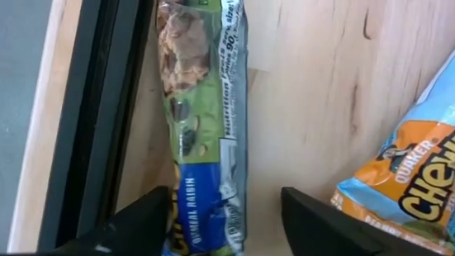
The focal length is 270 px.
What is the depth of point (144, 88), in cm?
11.0
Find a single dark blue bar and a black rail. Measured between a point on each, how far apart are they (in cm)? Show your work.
Single dark blue bar: pixel (202, 140), depth: about 8.1 cm
Black rail: pixel (92, 124), depth: about 9.4 cm
Gap in the image plane: about 3.9 cm
Depth gap = 9.4 - 8.1 = 1.3 cm
Total distance = sqrt(gap in the image plane^2 + depth gap^2) = sqrt(3.9^2 + 1.3^2) = 4.1 cm
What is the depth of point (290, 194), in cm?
9.7
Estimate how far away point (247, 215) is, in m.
0.109
